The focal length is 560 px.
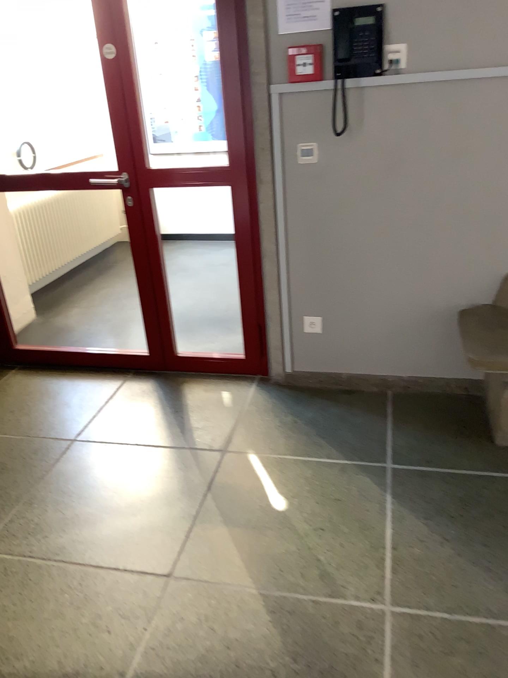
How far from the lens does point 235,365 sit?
9.88ft

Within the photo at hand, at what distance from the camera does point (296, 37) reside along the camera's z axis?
2264mm

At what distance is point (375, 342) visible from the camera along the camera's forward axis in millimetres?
2750

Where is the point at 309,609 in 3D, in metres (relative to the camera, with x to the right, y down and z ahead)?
(0.16, 0.82, 1.70)

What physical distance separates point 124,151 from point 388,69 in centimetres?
124

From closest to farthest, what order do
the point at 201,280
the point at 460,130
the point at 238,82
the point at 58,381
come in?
1. the point at 460,130
2. the point at 238,82
3. the point at 58,381
4. the point at 201,280

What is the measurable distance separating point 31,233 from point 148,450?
7.98ft

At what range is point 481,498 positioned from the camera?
82.0 inches

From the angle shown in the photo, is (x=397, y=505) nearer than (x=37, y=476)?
Yes

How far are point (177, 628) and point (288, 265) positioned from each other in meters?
1.62

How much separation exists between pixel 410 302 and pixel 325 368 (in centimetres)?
55

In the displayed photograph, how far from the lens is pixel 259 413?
2.71 m

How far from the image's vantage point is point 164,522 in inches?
82.1

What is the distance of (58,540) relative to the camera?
6.66ft

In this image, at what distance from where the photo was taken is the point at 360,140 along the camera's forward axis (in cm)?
238

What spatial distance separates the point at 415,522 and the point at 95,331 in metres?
2.43

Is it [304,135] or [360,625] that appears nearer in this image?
[360,625]

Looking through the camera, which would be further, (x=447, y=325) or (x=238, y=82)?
(x=447, y=325)

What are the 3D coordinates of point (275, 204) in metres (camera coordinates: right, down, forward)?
(0.09, -0.60, 2.56)

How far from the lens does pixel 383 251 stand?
2.56m

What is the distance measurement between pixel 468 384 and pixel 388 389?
1.22 feet

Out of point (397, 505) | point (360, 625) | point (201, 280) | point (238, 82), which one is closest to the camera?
point (360, 625)

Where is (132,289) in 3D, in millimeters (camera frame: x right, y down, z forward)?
(-976, -384, 4484)
